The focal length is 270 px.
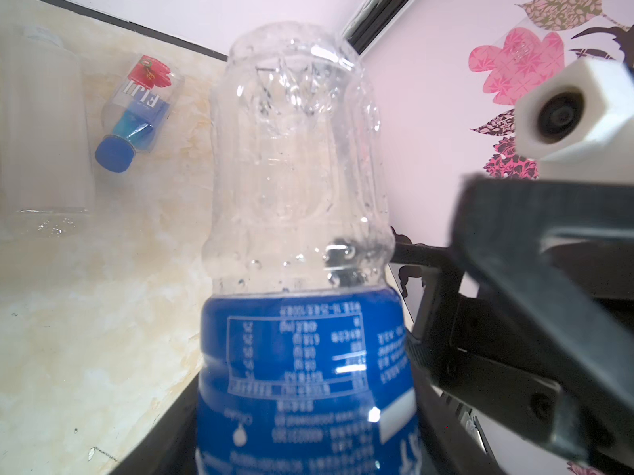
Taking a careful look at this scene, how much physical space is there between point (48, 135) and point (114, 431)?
0.798 ft

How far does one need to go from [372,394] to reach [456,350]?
0.322ft

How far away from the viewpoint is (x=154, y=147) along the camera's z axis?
0.329 meters

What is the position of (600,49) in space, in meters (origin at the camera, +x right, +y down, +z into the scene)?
(0.415, -0.259, 0.398)

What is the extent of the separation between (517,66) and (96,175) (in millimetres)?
646

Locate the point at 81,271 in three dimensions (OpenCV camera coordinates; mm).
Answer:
(-223, 30, 240)

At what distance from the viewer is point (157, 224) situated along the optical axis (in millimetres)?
301

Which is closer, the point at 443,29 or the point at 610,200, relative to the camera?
the point at 610,200

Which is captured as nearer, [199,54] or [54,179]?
[54,179]

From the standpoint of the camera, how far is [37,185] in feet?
0.652

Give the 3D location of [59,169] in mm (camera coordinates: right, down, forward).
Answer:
(-219, -54, 212)

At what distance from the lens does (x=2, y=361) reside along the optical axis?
0.633ft

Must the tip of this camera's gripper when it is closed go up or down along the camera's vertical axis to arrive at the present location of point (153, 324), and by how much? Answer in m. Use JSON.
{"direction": "down", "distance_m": 0.036}

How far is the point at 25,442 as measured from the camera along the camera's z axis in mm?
189

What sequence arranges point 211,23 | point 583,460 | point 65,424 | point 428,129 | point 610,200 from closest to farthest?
point 610,200 → point 583,460 → point 65,424 → point 211,23 → point 428,129

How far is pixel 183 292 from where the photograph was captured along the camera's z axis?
0.295 meters

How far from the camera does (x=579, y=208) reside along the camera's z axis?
0.161ft

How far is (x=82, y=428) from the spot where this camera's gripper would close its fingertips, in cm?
23.7

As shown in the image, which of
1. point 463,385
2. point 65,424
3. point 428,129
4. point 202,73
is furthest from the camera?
point 428,129

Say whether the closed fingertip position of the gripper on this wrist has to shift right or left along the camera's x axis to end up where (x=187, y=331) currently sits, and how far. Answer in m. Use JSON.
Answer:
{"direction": "left", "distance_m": 0.135}

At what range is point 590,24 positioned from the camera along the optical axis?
40.1 cm

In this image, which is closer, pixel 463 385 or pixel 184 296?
pixel 463 385

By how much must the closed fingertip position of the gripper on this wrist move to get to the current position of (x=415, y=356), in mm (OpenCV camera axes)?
(53, 8, 39)

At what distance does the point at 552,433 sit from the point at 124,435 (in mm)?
292

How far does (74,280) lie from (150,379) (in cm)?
11.1

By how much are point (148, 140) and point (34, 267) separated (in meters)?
0.169

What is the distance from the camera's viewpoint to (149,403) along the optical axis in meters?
0.244
